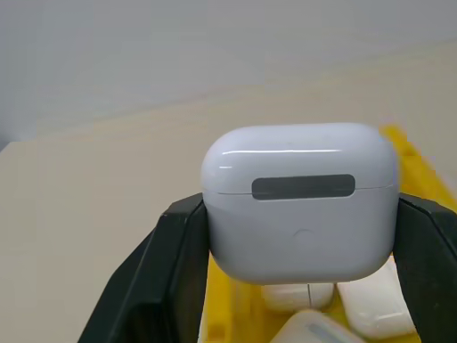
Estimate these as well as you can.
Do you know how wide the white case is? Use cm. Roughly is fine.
Maybe 5 centimetres.
